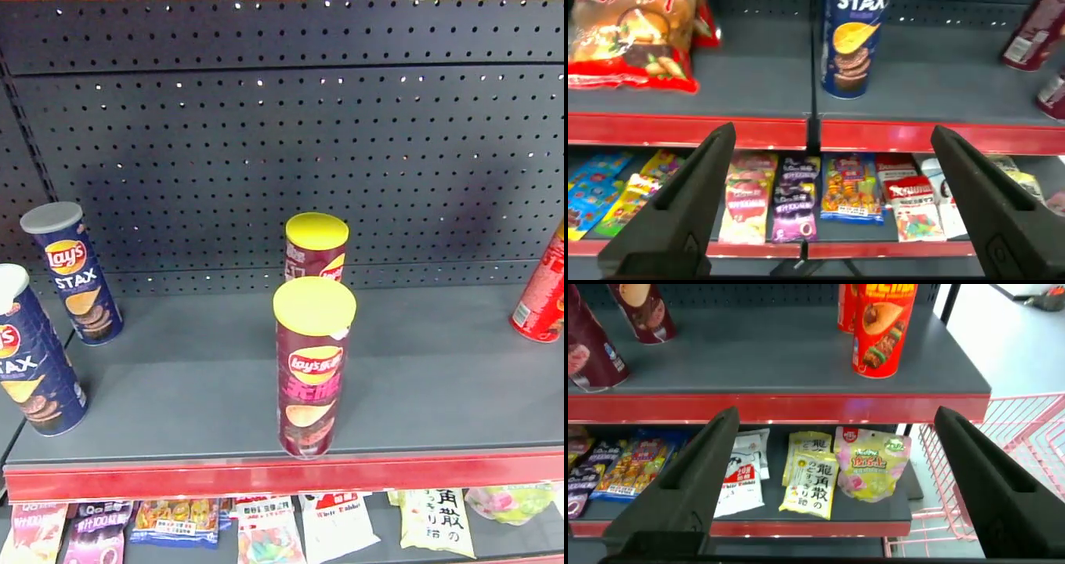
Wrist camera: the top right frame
How much jaw opening does the packets seen at (800, 203) require in mm? Reply in plain English. The estimated width of the packets seen at (800, 203) is 120 mm.
The packets seen at (800, 203) — depth in mm? Reply in plain English. Measured from the camera, the packets seen at (800, 203) is 678 mm away.
